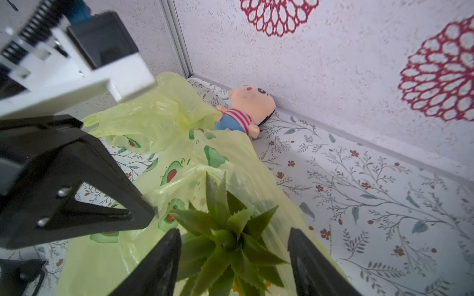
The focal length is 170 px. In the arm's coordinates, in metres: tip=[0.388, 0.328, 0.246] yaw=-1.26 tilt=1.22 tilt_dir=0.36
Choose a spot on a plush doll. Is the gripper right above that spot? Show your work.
Plush doll: at (244, 107)
Spot straight below the gripper: (254, 285)
Error right in the picture ≈ 0.001 m
Error up in the picture ≈ 0.306 m
Picture right, in the arm's axes = (cos(yaw), sin(yaw)) = (cos(-1.26), sin(-1.26)) = (0.306, -0.952)
Picture up, in the arm's axes = (-sin(yaw), cos(yaw)) = (0.952, 0.306)
Move = error right × picture right + error up × picture up = 0.001 × (0.306, -0.952) + 0.306 × (0.952, 0.306) = (0.292, 0.093) m
New position = tip + move = (0.388, 0.328) + (0.292, 0.093) = (0.680, 0.421) m
Distance to move = √(0.292² + 0.093²) = 0.306 m
Lined up (within 0.02 m)? 0.306 ≥ 0.02, so no
